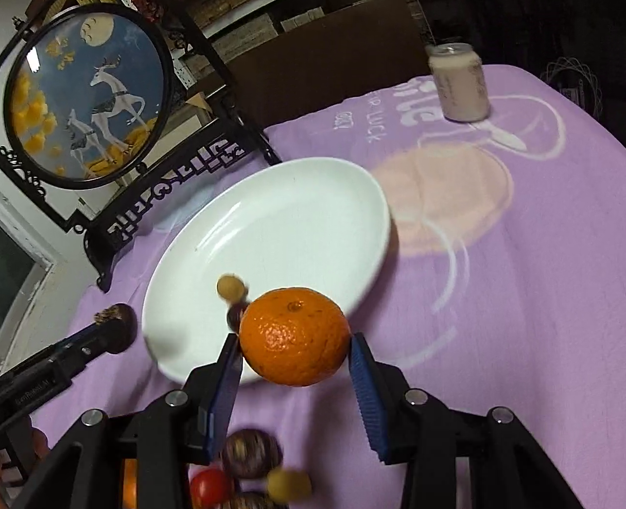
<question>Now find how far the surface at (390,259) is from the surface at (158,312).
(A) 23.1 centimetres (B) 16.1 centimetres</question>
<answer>A</answer>
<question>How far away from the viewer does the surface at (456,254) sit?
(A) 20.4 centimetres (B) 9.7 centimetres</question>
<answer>A</answer>
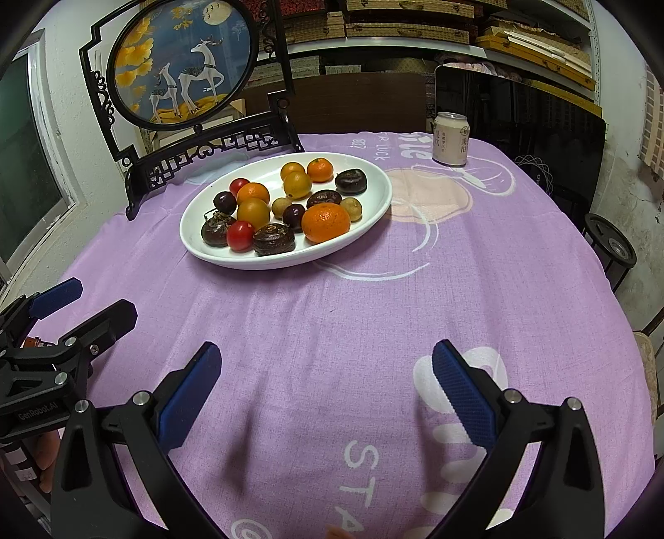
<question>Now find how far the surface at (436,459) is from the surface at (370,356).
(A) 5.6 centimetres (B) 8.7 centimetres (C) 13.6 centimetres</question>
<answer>B</answer>
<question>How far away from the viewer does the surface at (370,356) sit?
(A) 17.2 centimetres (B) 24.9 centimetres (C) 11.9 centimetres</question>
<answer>A</answer>
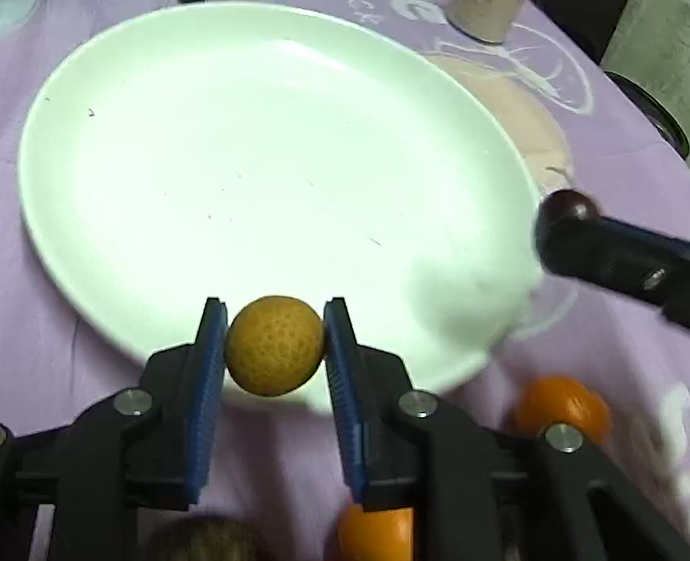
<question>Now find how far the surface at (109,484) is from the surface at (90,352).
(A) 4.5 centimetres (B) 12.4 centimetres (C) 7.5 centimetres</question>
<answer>B</answer>
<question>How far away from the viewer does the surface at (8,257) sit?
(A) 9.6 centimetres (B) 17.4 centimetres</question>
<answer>B</answer>
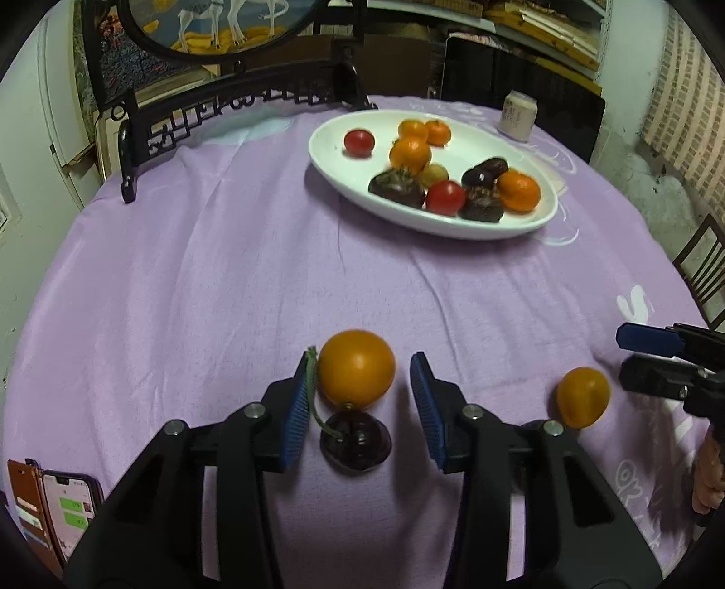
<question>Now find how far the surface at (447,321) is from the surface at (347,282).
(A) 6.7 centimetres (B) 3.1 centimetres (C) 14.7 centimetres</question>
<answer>A</answer>
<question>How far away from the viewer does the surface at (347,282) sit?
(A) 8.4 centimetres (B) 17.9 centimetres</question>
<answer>B</answer>
